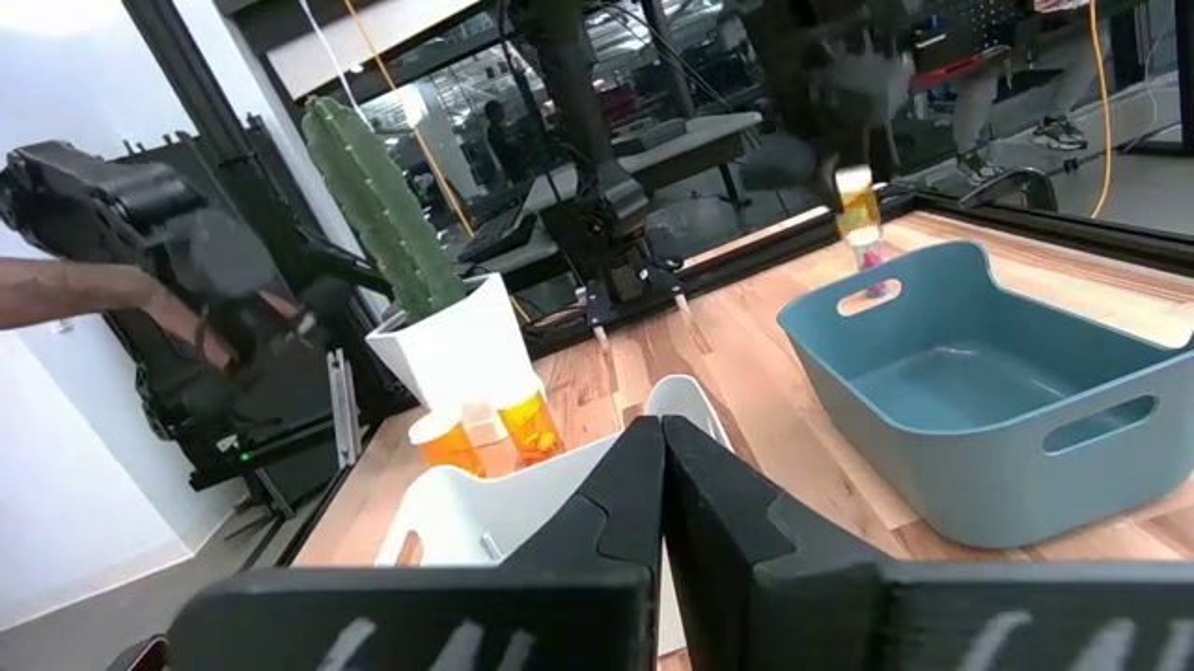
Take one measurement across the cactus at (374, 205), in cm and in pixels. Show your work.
True size ≈ 6.5 cm
Opposite edges: (349, 220), (407, 187)
Size in pixels = √((407 − 349)² + (220 − 187)²) = 67 px
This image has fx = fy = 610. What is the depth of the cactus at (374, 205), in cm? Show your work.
Depth = focal length × true size ÷ size in pixels = 610 × 6.5 ÷ 67 = 59.2 cm
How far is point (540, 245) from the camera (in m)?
1.145
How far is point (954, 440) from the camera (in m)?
0.247
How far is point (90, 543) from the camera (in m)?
2.357
